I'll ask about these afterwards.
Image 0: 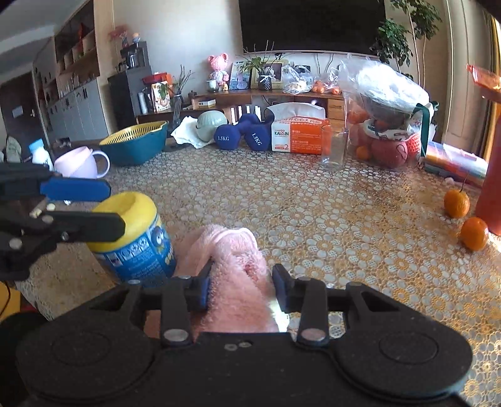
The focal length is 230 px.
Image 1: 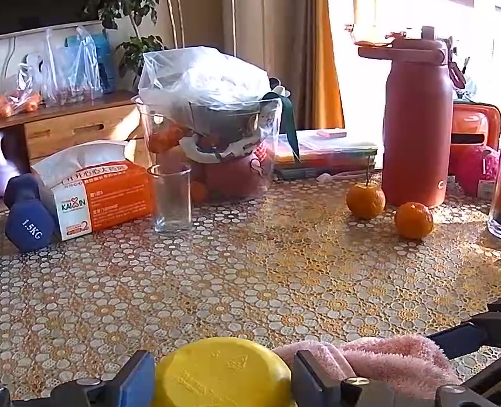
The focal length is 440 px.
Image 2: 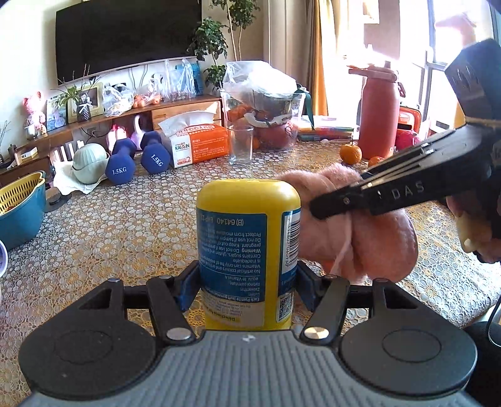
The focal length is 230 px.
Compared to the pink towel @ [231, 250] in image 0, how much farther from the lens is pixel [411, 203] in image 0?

About 18.9 cm further away.

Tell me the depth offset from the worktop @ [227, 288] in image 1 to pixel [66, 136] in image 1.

114.0 cm.

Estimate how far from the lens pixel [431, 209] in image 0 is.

It's 29.7 cm away.

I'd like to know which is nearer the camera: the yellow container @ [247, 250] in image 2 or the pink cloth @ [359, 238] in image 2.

It looks like the yellow container is nearer.

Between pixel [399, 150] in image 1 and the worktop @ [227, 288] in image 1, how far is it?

Just about 33.0 cm.

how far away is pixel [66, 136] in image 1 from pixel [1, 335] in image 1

It comes to 136.5 cm.

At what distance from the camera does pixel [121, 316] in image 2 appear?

I'd say 6.2 cm.

